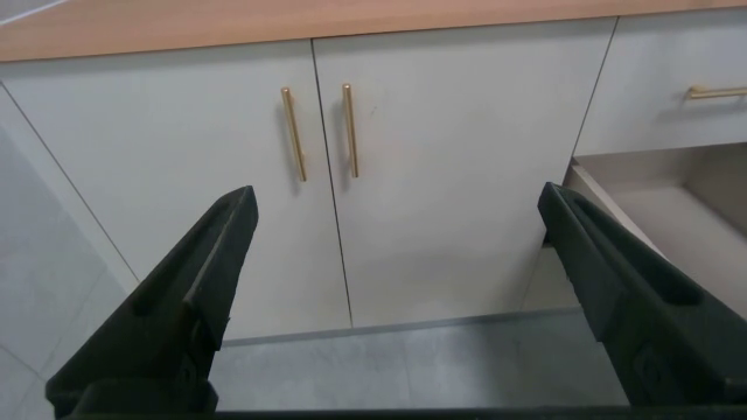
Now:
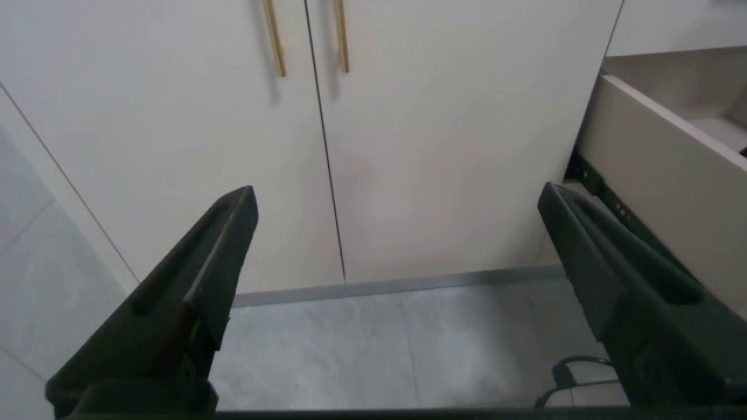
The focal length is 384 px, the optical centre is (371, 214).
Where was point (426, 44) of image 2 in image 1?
[422, 150]
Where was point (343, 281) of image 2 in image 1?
[349, 324]
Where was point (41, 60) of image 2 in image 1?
[105, 170]
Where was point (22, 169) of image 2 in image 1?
[82, 250]
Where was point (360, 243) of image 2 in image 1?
[365, 296]
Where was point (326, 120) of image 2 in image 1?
[337, 206]
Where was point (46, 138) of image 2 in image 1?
[102, 225]
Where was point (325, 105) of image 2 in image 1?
[337, 196]
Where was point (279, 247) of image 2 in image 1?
[295, 301]
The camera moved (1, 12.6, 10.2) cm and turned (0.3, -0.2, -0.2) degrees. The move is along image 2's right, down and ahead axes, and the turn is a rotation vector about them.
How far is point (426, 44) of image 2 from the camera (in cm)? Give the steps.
Same point in image 1: (422, 150)
Lens distortion: small
Corrected for the turn = (422, 150) rotated by (-0.3, 0.2, 0.2) degrees = (424, 152)
Parallax in y = 152 - 44 = 108 px
Pixels from centre = 152 - 214 = -62 px
Depth = (focal length * move down - pixels from centre * move ahead) / parallax = (384 * 12.6 - (-62) * 10.2) / 108 = (4838.4 - (-632.4)) / 108 = 5470.8 / 108 = 50.7 cm
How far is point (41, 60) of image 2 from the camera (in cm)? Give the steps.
Same point in image 1: (105, 170)
Lens distortion: small
Corrected for the turn = (105, 170) rotated by (-0.3, 0.2, 0.2) degrees = (107, 171)
Parallax in y = 171 - 60 = 111 px
Pixels from centre = 171 - 214 = -43 px
Depth = (focal length * move down - pixels from centre * move ahead) / parallax = (384 * 12.6 - (-43) * 10.2) / 111 = (4838.4 - (-438.6)) / 111 = 5277 / 111 = 47.5 cm
